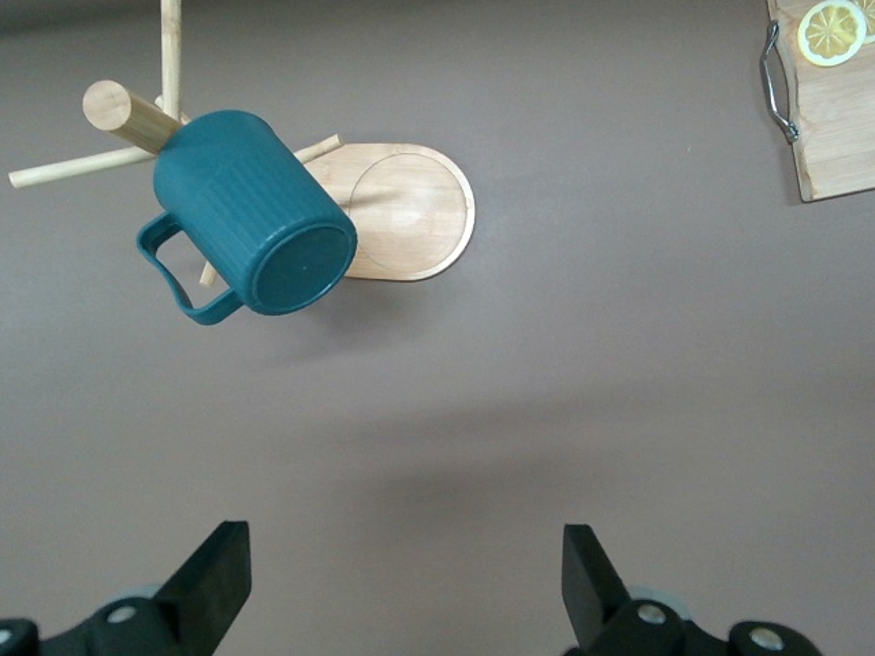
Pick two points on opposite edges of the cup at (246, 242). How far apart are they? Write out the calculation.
True size ≈ 11.6 cm
Endpoints: (164, 148), (302, 306)
Size in the image = sqrt((302 - 164)^2 + (306 - 148)^2) = 210 px
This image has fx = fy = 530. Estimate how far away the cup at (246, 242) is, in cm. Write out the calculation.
Depth = focal length * true size / size in the image = 530 * 11.6 / 210 = 29.3 cm
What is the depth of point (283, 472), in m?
0.57
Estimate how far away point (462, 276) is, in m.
0.54
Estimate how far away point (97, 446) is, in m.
0.57
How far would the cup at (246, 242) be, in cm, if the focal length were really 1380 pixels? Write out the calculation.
Depth = focal length * true size / size in the image = 1380 * 11.6 / 210 = 76.2 cm
